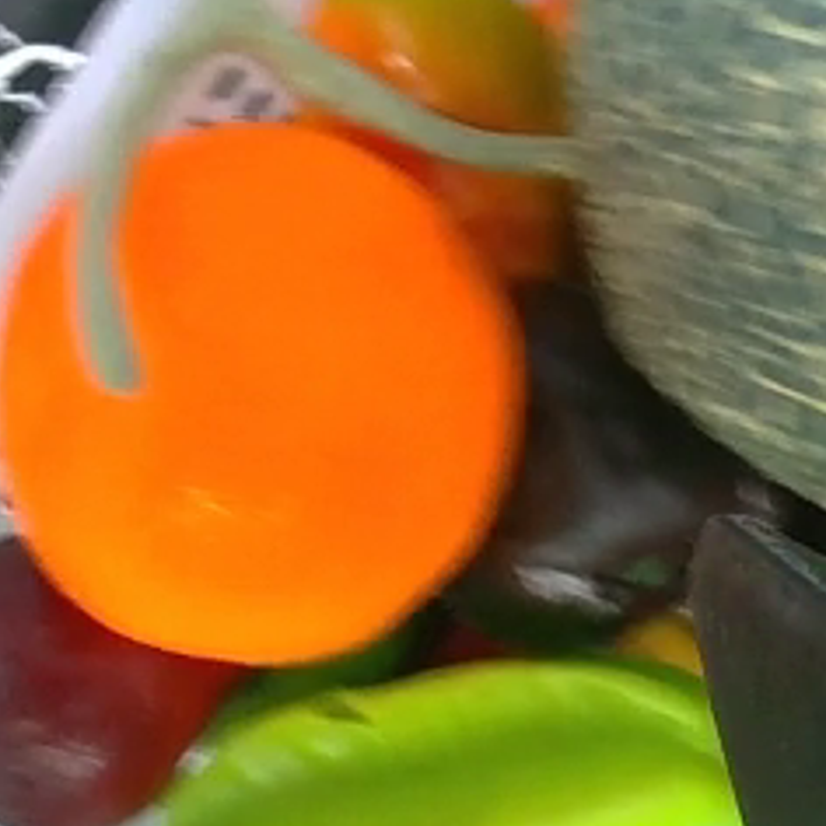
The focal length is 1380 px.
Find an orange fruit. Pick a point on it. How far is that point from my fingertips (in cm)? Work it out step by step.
Where the fingertips would meet: at (298, 554), depth ≈ 14.9 cm
Orange fruit: at (295, 474), depth ≈ 17.6 cm
Forward = object depth − fingertip depth = 17.6 − 14.9 = 2.7 cm
Right of the fingertips ≈ -0.1 cm
Down from the fingertips ≈ -0.7 cm
Straight-line distance = √(forward² + right² + down²) = √(2.7² + (-0.1)² + (-0.7)²) = 2.8 cm
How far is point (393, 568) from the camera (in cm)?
18.4
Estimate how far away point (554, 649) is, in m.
0.205
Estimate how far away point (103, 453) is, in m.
0.176
